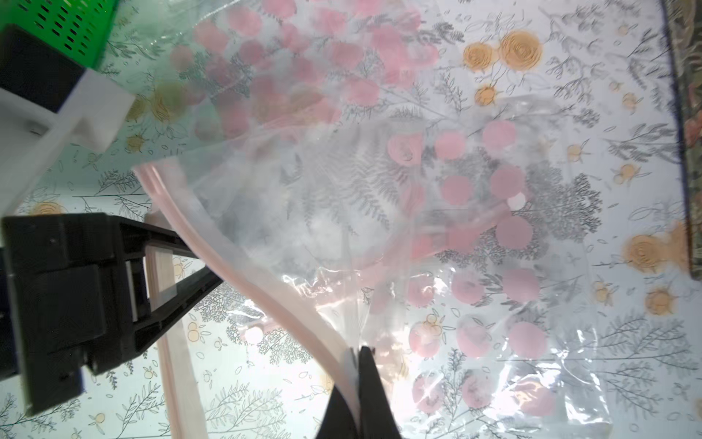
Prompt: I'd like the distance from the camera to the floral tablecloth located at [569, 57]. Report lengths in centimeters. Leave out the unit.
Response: 23.8

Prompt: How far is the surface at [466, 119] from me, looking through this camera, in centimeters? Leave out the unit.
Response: 23.7

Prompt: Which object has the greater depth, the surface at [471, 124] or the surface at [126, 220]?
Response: surface at [471, 124]

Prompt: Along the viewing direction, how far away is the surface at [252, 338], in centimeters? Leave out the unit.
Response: 22.4

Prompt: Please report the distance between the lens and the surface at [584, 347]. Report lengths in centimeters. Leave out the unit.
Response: 20.5

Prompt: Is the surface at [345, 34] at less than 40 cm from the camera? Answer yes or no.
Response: Yes.

